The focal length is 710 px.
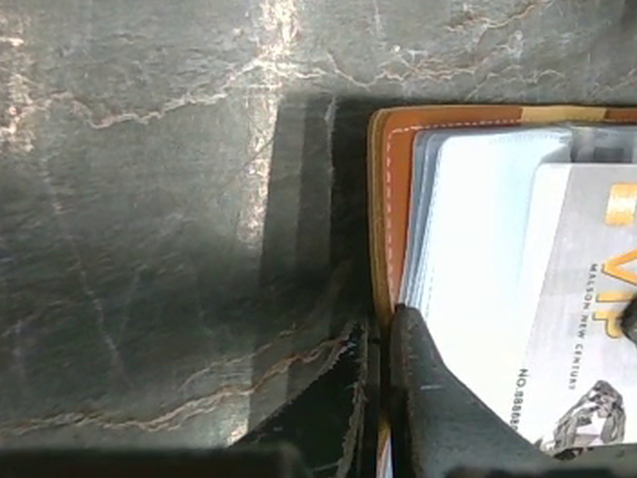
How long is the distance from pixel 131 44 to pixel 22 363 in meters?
0.05

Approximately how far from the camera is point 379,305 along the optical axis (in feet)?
0.47

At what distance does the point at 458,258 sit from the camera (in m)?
0.15

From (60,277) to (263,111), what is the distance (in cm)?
4.4

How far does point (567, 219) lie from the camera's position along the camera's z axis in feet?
0.57

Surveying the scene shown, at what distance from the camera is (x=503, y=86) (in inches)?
6.70

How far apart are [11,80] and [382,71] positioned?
2.77 inches

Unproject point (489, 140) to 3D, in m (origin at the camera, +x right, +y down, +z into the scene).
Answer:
(0.037, -0.021, 0.150)

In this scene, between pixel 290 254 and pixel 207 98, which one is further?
pixel 290 254

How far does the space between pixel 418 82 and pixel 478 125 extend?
1.8 centimetres

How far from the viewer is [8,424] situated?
0.379 feet

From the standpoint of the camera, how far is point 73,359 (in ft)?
0.39

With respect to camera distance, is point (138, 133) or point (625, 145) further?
point (625, 145)

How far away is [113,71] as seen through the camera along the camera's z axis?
0.11m

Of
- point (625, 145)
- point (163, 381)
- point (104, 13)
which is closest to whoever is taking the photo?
point (104, 13)

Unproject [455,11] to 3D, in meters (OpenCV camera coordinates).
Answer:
(0.030, -0.049, 0.152)

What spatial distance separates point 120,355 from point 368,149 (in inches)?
2.34

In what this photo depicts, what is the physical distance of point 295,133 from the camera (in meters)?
0.13

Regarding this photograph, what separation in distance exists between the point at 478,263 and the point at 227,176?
0.207 ft

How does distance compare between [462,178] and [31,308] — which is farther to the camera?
[462,178]

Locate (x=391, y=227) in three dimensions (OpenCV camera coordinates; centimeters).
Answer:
(1.5, -0.2, 14.0)

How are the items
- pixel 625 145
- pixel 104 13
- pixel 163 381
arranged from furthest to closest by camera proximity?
pixel 625 145 > pixel 163 381 > pixel 104 13

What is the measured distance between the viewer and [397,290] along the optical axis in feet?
0.48
